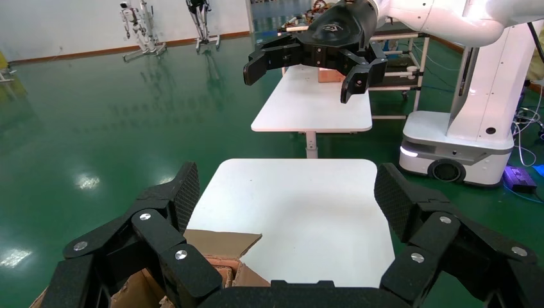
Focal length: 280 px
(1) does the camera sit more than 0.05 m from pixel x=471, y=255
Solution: Yes
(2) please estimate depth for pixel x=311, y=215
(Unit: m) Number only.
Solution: 0.784
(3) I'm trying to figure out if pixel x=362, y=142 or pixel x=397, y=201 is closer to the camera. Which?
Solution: pixel x=397, y=201
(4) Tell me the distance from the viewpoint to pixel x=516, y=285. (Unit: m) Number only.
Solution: 0.082
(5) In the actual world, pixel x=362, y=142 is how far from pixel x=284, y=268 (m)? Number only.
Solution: 1.364
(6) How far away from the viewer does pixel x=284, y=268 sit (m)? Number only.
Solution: 0.655
